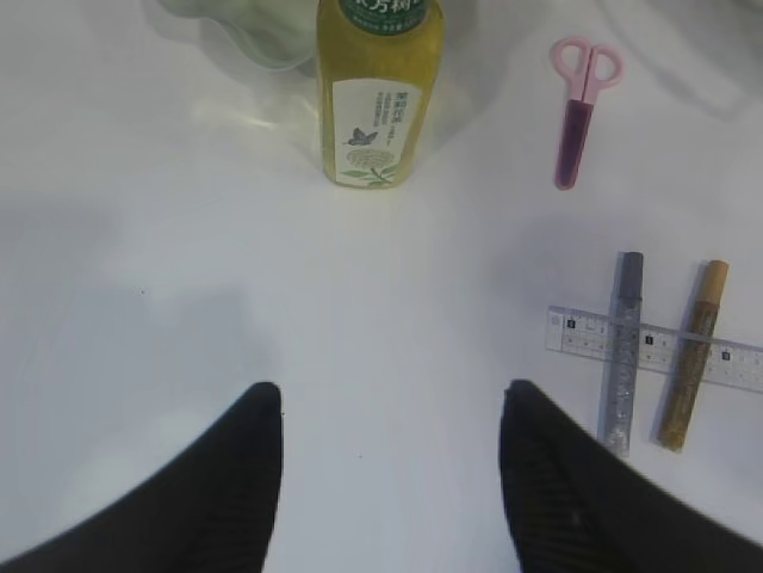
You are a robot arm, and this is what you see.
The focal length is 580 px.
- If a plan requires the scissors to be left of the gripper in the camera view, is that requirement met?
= no
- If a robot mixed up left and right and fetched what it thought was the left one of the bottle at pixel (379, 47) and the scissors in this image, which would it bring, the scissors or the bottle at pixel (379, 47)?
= the scissors
